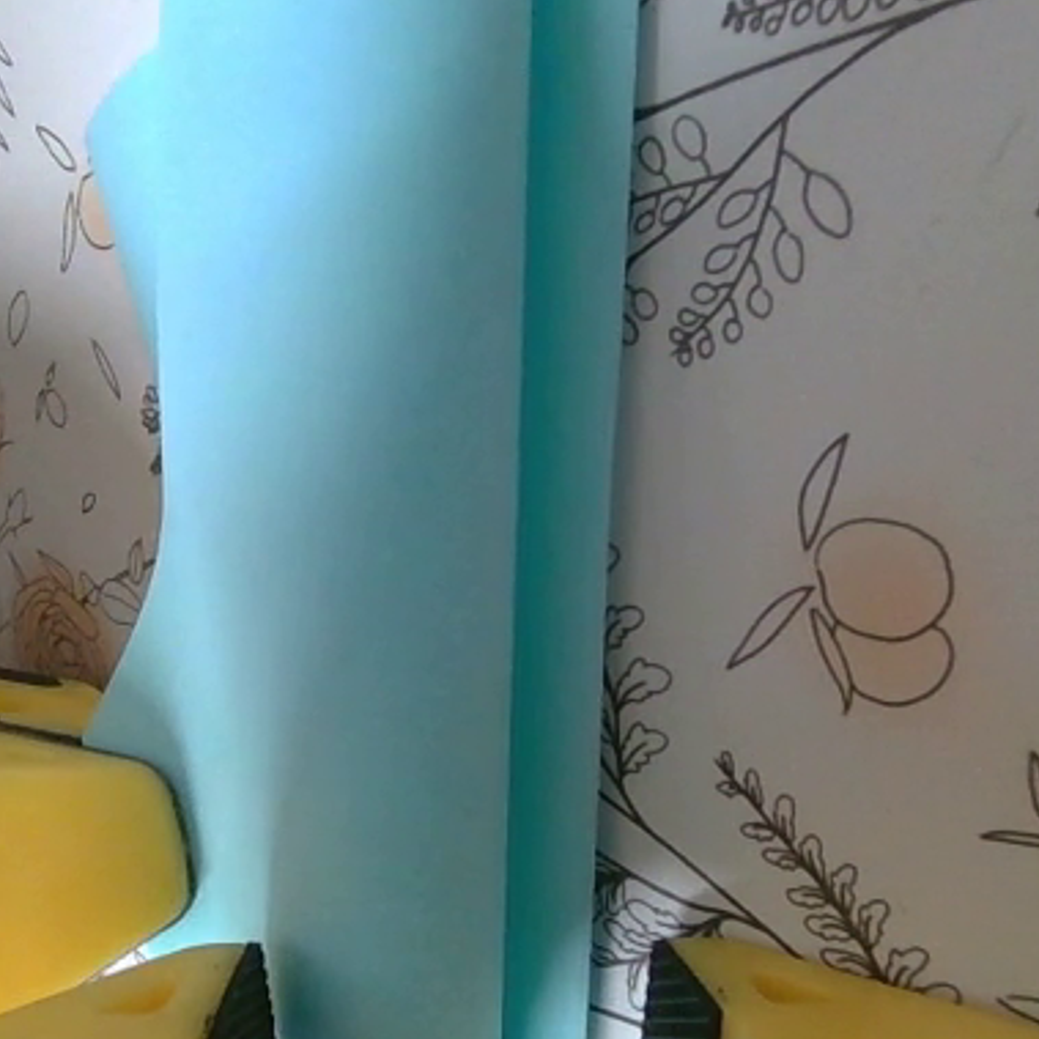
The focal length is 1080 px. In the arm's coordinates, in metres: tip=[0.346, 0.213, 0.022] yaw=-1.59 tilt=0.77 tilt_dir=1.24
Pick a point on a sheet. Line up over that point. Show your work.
Sheet: at (365, 472)
Spot straight below the gripper: (465, 988)
Error right in the picture ≈ -0.004 m
Error up in the picture ≈ 0.046 m
Picture right, in the arm's axes = (cos(yaw), sin(yaw)) = (cos(-1.59), sin(-1.59)) = (-0.019, -1.000)
Picture up, in the arm's axes = (-sin(yaw), cos(yaw)) = (1.000, -0.019)
Move = error right × picture right + error up × picture up = -0.004 × (-0.019, -1.000) + 0.046 × (1.000, -0.019) = (0.046, 0.003) m
Goal = tip + move = (0.346, 0.213) + (0.046, 0.003) = (0.392, 0.216) m
Length of the move = √(0.046² + 0.003²) = 0.046 m
Lined up before the move (within 0.02 m)? 0.046 ≥ 0.02, so no
